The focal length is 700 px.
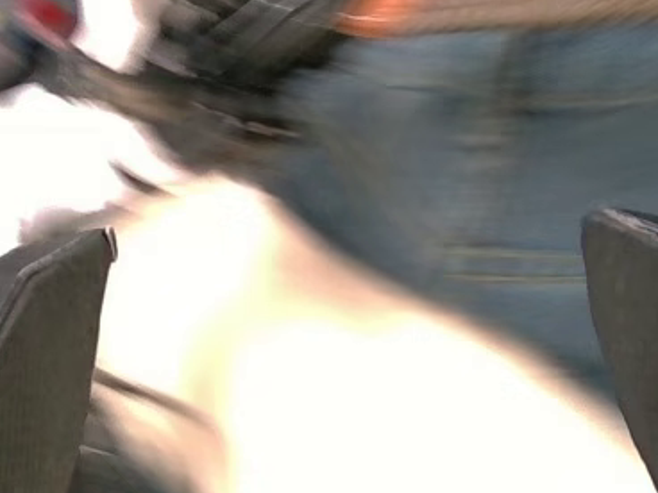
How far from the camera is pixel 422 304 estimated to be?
0.914 ft

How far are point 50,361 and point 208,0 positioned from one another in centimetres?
16.9

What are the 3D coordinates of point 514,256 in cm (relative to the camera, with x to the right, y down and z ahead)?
(6.3, 0.3, 24.0)

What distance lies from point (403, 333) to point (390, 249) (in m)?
0.036

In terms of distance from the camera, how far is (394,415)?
27.3cm

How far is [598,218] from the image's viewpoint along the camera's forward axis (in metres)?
0.102

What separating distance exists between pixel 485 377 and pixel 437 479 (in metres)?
0.039

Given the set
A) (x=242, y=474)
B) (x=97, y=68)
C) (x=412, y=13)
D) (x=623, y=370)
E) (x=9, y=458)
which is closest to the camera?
(x=9, y=458)

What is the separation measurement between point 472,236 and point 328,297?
9.9 centimetres

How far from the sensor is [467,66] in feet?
0.846

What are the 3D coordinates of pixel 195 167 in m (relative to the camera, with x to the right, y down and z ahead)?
(-0.050, -0.030, 0.256)

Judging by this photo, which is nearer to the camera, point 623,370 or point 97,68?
point 623,370

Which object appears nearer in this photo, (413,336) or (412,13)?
(412,13)

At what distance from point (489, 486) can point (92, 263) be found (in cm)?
17.1

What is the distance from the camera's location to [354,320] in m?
0.313

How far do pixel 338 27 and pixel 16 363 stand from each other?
15.9 centimetres

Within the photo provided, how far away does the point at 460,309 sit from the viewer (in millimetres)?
260

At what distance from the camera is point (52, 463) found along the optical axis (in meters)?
0.078

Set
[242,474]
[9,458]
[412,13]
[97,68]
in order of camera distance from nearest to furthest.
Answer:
[9,458] < [412,13] < [97,68] < [242,474]

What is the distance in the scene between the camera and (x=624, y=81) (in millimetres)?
205

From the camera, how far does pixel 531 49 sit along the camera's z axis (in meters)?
0.236

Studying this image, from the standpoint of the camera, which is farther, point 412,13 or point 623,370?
point 412,13

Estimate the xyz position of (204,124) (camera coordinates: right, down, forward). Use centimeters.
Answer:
(-4.5, -4.4, 24.5)
